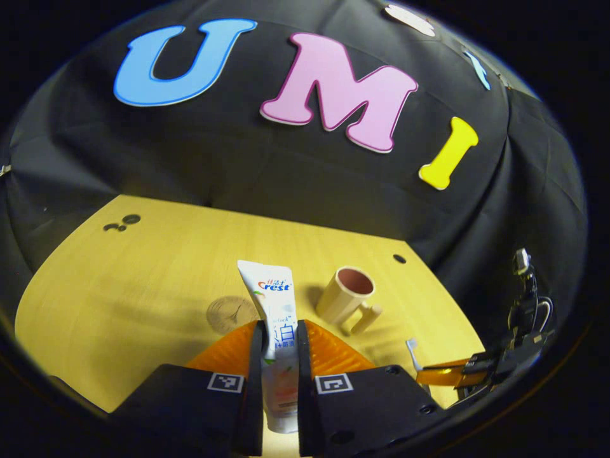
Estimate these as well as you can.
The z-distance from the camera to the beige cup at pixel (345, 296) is 30.9 centimetres.
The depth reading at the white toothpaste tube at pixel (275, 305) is 12.8 centimetres.
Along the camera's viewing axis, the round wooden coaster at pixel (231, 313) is 30.2 centimetres out.
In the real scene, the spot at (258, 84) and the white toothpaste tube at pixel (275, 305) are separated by 46.2 centimetres, point to point.
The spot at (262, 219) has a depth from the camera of 62.1 centimetres.
